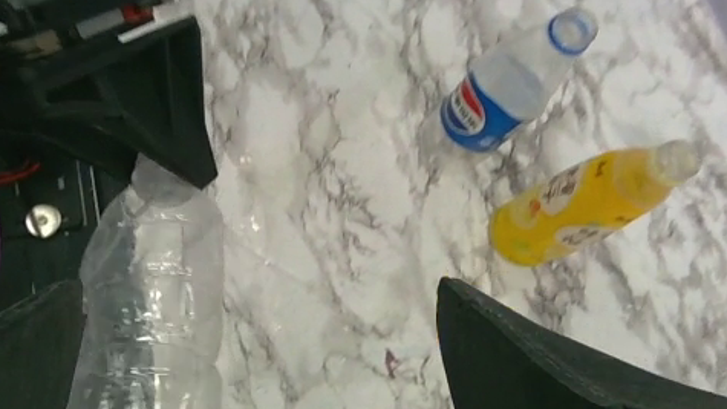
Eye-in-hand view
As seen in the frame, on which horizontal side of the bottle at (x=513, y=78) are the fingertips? Left
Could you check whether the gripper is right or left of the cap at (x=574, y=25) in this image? Left
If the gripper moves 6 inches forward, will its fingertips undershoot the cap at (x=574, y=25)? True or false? True
